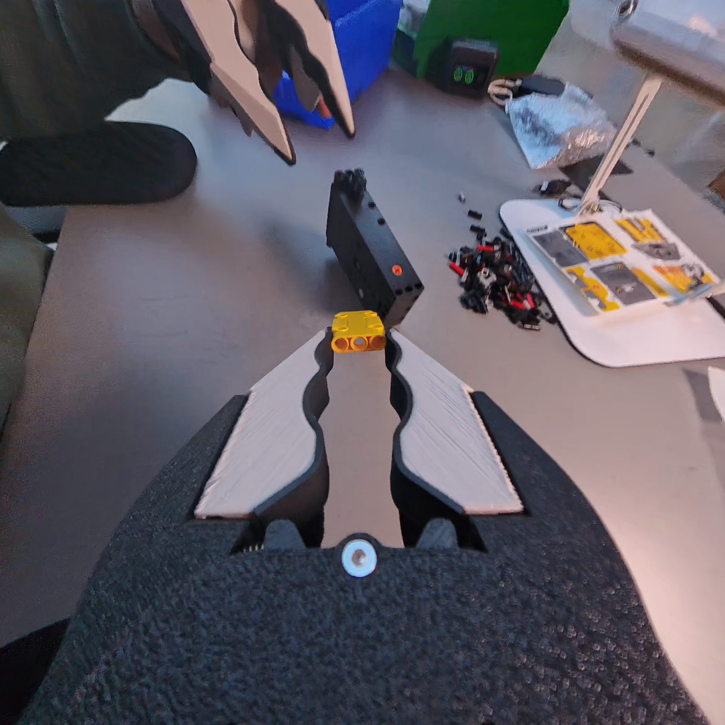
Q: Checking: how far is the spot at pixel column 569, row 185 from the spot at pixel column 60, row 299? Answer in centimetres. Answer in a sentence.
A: The segment joining the spot at pixel column 569, row 185 and the spot at pixel column 60, row 299 has a length of 54.7 cm.
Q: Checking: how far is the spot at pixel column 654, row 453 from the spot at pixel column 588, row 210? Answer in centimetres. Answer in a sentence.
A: The segment joining the spot at pixel column 654, row 453 and the spot at pixel column 588, row 210 has a length of 26.2 cm.
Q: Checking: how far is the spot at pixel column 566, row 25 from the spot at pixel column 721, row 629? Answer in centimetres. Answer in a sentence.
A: The segment joining the spot at pixel column 566, row 25 and the spot at pixel column 721, row 629 has a length of 515.1 cm.
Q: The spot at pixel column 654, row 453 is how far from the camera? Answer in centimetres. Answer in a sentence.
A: The camera sees the spot at pixel column 654, row 453 at a depth of 22.2 cm.
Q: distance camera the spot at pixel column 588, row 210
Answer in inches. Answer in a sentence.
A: The distance between the lens and the spot at pixel column 588, row 210 is 13.2 in.
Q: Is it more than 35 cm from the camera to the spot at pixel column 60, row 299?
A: No.
